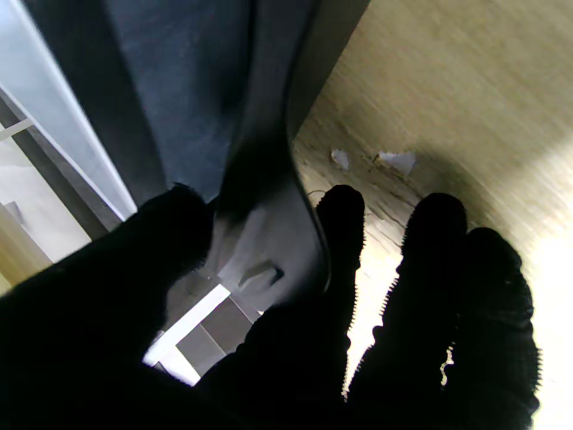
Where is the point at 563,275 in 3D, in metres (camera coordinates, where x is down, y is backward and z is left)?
(0.018, -0.100, -0.082)

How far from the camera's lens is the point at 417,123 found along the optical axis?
99 mm

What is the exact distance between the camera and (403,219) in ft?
0.42

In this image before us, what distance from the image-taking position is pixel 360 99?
0.11 meters

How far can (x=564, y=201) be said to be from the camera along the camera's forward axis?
0.285ft

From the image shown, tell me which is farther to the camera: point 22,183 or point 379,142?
point 22,183

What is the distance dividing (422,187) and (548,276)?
1.79 inches

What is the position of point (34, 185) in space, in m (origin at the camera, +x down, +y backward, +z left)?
(-0.046, -0.475, 0.388)

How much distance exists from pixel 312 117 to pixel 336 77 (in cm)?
2.1

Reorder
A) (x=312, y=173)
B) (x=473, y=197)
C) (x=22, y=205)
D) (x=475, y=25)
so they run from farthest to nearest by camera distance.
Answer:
(x=22, y=205) > (x=312, y=173) > (x=473, y=197) > (x=475, y=25)

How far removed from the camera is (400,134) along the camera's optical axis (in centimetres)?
10.5

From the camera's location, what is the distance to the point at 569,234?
0.09m

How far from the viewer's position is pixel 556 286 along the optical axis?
104mm

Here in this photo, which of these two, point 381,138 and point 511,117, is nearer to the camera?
point 511,117

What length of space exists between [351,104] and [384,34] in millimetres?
25

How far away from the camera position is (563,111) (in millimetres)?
74

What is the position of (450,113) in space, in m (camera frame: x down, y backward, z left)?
(-0.027, -0.091, -0.044)

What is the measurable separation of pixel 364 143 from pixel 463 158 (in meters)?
0.03

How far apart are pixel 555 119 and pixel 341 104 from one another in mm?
57

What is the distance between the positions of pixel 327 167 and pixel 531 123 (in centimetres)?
7.0

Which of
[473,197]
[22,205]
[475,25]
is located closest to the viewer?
[475,25]

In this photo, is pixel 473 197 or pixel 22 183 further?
pixel 22 183

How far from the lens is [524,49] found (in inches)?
2.81
